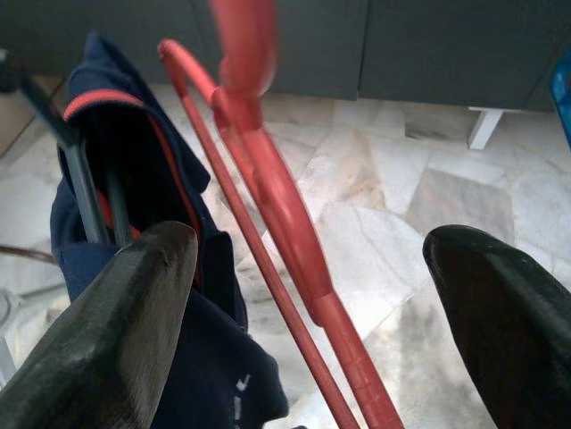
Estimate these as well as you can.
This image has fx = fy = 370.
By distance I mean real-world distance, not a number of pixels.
Question: distance between the spot at pixel x=495, y=375 and the spot at pixel x=154, y=326?
Answer: 6.8 centimeters.

Question: distance between the spot at pixel x=380, y=346 and the spot at pixel x=514, y=374?
Answer: 77.9 centimeters.

Question: distance between the spot at pixel x=400, y=365 and the spot at pixel x=506, y=175?
Answer: 57.6 centimeters.

Question: I'd like to know which is nearer the camera: the spot at pixel x=501, y=365 or the spot at pixel x=506, y=175.
Answer: The spot at pixel x=501, y=365.

Question: Find out if the spot at pixel x=495, y=375 is farther than 4.6 centimeters from the camera
Answer: Yes.

Question: Which one is deeper in the image, the spot at pixel x=380, y=346 or the spot at pixel x=154, y=326?
Answer: The spot at pixel x=380, y=346.

Question: The spot at pixel x=514, y=374 — depth?
Answer: 6.7 centimeters.

